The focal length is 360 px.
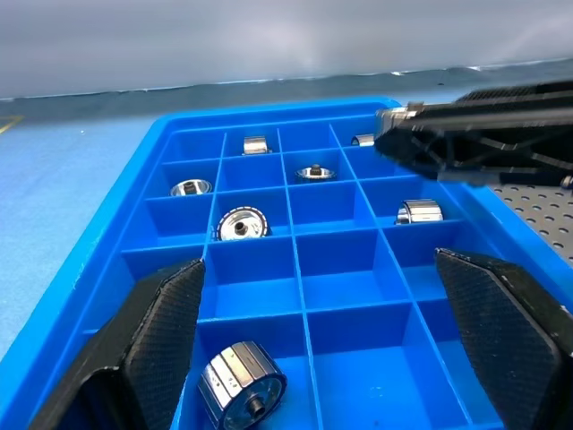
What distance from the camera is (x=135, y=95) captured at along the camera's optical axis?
0.57 m

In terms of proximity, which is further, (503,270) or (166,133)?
(166,133)

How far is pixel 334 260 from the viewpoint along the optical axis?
0.730 ft

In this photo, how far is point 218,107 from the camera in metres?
0.51

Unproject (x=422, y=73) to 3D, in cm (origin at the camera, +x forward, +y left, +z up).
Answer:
(59.7, -22.8, 24.1)

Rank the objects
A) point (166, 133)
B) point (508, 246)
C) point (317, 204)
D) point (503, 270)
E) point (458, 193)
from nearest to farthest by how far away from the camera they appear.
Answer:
point (503, 270) → point (508, 246) → point (458, 193) → point (317, 204) → point (166, 133)

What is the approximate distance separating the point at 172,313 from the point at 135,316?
0.037 ft

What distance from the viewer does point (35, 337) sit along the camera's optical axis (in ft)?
0.45

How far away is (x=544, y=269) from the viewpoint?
0.493 ft

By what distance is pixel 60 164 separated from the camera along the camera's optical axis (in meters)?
0.39

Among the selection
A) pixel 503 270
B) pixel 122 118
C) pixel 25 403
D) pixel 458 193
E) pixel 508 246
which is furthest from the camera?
pixel 122 118

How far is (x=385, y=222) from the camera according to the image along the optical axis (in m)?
0.27

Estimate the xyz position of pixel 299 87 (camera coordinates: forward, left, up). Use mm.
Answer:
(565, -19, 206)

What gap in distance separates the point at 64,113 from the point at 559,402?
2.069ft

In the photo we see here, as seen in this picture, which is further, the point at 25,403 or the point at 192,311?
the point at 25,403

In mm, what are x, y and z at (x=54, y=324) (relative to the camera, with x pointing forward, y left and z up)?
(143, 95, -44)

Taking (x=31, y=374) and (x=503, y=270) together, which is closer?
(x=503, y=270)

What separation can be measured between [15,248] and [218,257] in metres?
0.19

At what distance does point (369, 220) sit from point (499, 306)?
153 millimetres

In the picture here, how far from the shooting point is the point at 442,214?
227 mm

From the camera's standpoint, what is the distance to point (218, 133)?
13.11 inches

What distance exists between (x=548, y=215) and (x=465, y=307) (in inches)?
10.20

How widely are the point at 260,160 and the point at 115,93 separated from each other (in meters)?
0.42
